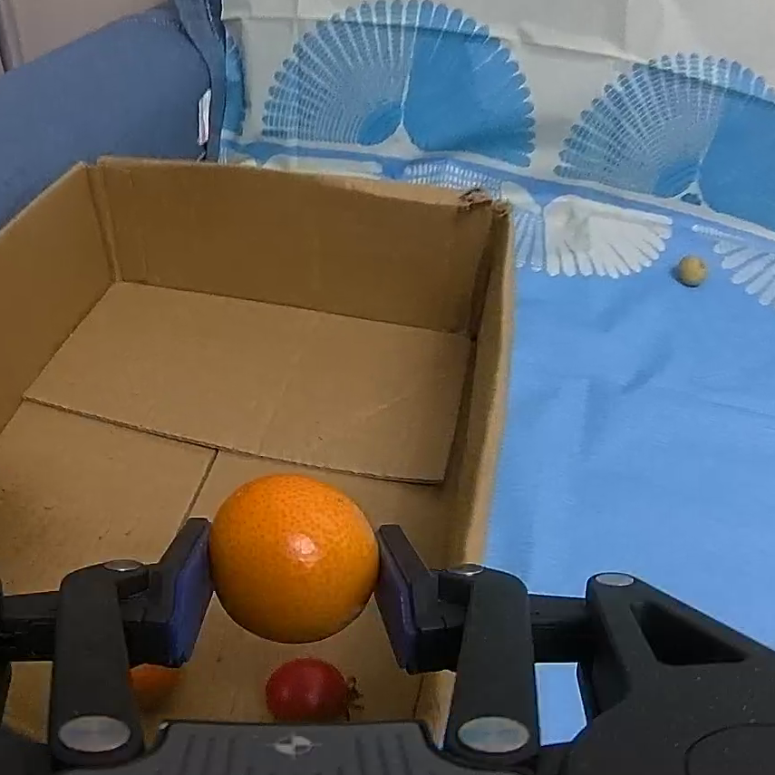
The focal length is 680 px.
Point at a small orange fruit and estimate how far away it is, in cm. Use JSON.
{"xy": [294, 550], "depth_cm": 12.1}
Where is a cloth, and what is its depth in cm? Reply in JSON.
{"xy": [672, 27], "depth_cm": 48.7}
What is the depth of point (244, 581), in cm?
12.2
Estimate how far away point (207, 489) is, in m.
0.36
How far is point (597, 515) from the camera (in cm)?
35.8
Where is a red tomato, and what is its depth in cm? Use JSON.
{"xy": [304, 690], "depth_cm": 24.3}
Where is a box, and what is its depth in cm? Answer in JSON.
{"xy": [168, 334], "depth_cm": 44.8}
